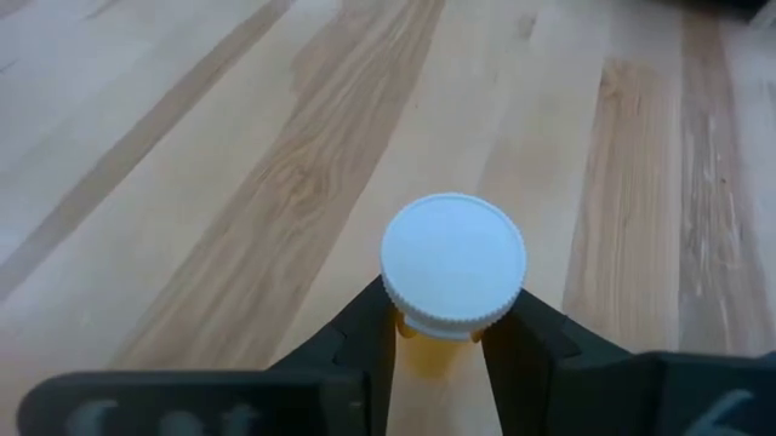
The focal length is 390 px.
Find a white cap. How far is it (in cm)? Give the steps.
Location: (454, 248)
Edge pixels: (381, 267), (525, 267)
Apparent span = 525 - 381 = 144 px
Real span ≈ 2.5 cm
Distance = focal length * real span / apparent span = 390 * 2.5 / 144 = 6.8 cm
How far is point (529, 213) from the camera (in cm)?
14.9
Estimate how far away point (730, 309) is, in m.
0.133
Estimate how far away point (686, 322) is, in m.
0.131
